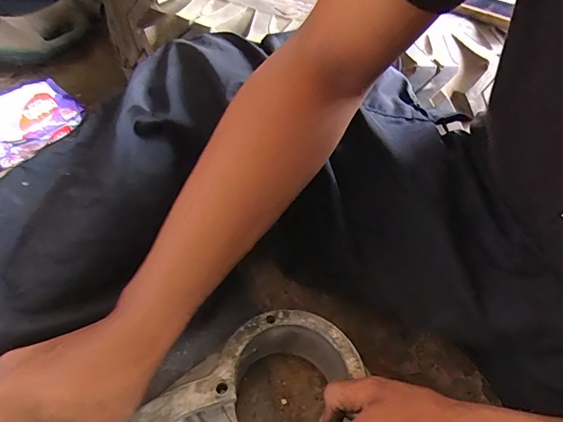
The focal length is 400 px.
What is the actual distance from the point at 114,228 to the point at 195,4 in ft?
1.01

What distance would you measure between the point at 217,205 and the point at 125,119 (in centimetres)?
15.4

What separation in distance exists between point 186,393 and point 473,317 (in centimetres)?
24.2

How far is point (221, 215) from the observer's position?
285 mm

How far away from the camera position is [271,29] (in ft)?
1.58

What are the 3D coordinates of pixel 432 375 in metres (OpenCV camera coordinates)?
(0.159, 0.173, 0.431)

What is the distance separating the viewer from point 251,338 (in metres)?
0.35

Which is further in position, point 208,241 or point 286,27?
point 286,27

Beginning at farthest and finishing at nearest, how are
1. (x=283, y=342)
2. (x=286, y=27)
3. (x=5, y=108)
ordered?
(x=5, y=108)
(x=286, y=27)
(x=283, y=342)

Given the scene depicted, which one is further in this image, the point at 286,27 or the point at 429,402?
the point at 286,27

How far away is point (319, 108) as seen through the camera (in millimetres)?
288

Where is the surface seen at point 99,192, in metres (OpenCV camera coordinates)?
(-0.161, -0.016, 0.349)

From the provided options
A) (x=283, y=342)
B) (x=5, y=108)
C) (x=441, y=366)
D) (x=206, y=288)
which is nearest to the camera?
(x=206, y=288)

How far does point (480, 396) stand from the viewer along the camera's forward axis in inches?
16.64

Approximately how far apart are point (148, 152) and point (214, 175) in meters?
0.12

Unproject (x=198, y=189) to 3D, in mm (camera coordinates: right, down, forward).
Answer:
(-59, -15, 282)

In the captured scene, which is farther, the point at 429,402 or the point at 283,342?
the point at 283,342

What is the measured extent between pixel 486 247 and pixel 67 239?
360 mm

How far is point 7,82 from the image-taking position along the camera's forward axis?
2.239 feet

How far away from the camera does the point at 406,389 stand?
0.985 ft

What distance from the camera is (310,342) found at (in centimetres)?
38.1

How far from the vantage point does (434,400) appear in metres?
0.29

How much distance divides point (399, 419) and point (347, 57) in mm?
259
